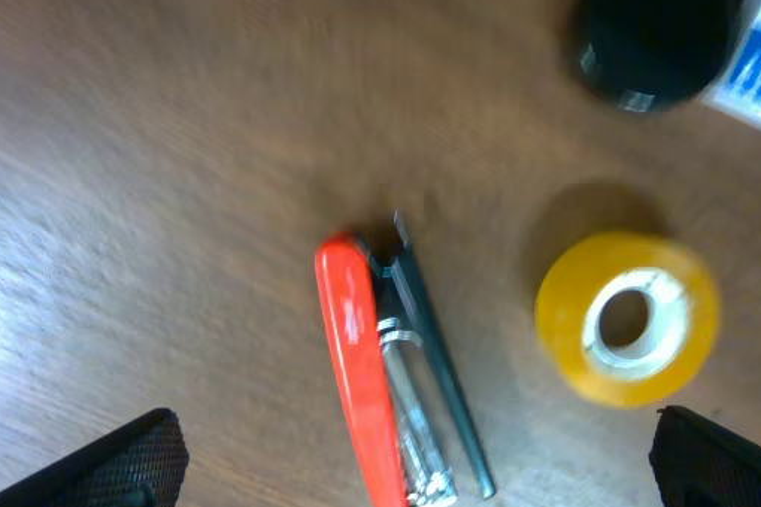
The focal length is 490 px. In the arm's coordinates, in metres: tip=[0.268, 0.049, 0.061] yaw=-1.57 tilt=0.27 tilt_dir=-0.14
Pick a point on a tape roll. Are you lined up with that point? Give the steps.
Tape roll: pixel (624, 375)
Going straight down, the gripper lands at: (414, 337)
Error right in the image ≈ 0.068 m
Error up in the image ≈ -0.013 m
Image right, in the arm's axes = (cos(yaw), sin(yaw)) = (cos(-1.57), sin(-1.57)) = (0.001, -1.000)
Image up, in the arm's axes = (-sin(yaw), cos(yaw)) = (1.000, 0.001)
Move = error right × image right + error up × image up = 0.068 × (0.001, -1.000) + (-0.013) × (1.000, 0.001) = (-0.013, -0.068) m
Goal = tip + move = (0.268, 0.049) + (-0.013, -0.068) = (0.255, -0.019) m
Distance to move = √((-0.013)² + (-0.068)²) = 0.069 m
Lined up (within 0.02 m)? 0.069 ≥ 0.02, so no
